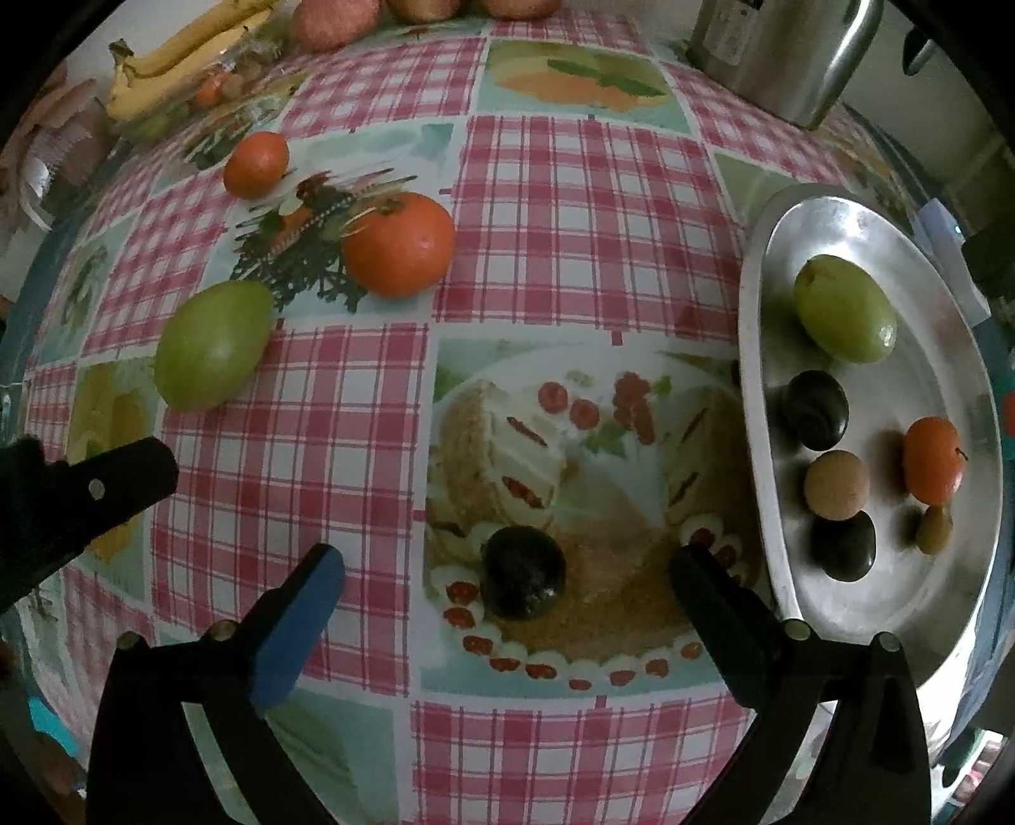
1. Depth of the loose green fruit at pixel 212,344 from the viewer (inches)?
3.7
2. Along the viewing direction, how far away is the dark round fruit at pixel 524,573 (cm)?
9.1
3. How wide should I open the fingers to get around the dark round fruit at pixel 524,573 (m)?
0.021
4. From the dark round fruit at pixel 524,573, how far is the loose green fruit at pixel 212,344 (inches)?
4.5
